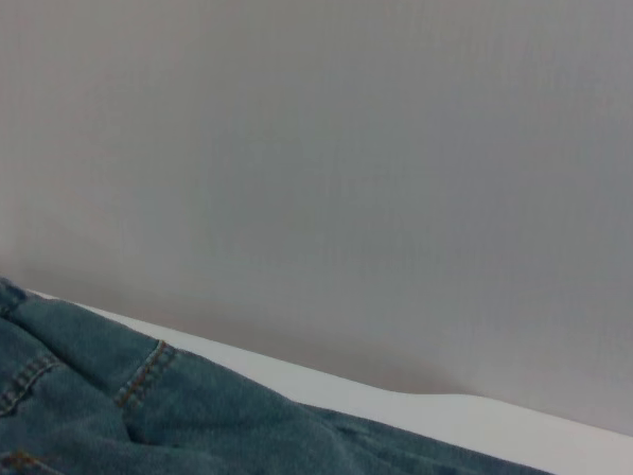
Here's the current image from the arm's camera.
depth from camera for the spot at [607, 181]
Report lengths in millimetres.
Roughly 313 millimetres
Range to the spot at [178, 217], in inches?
Roughly 16.2 inches
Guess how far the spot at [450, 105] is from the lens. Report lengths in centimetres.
Roughly 33.0 centimetres
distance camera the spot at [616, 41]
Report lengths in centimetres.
Roughly 29.5 centimetres
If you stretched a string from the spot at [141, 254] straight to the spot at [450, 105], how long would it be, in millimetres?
Roughly 226 millimetres
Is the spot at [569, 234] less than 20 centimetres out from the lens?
No
